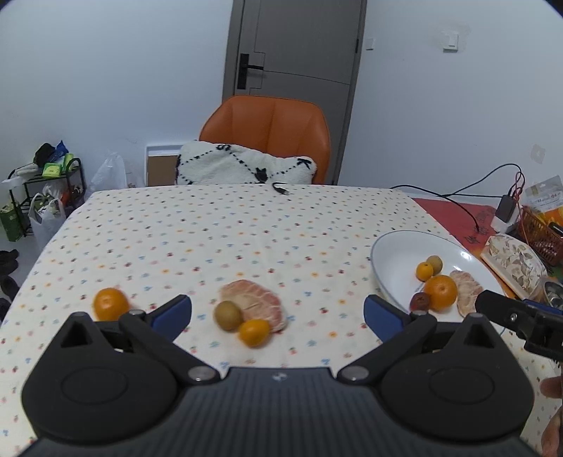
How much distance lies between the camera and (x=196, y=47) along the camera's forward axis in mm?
1208

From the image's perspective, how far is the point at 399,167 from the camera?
1.236 meters

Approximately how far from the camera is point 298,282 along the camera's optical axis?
0.293 m

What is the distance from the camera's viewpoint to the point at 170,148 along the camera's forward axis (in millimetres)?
1492

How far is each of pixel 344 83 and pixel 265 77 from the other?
1.781 ft

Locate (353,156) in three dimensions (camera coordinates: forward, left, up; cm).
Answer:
(167.2, -50.4, 53.4)

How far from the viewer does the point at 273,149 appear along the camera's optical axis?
3.028 ft

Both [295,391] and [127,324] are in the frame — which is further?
[127,324]

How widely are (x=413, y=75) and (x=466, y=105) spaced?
1.291 ft

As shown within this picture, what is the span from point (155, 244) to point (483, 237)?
0.647 metres

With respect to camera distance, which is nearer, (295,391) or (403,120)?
(295,391)

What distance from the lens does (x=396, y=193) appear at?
582mm

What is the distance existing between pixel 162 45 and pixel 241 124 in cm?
95.5

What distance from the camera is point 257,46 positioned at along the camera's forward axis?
1280mm

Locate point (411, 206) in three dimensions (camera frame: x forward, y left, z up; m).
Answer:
(0.529, -0.294, 0.064)

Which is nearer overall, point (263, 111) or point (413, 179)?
point (263, 111)

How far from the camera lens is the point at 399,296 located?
0.916 ft

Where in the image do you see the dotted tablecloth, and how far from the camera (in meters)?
(225, 232), 0.364 meters
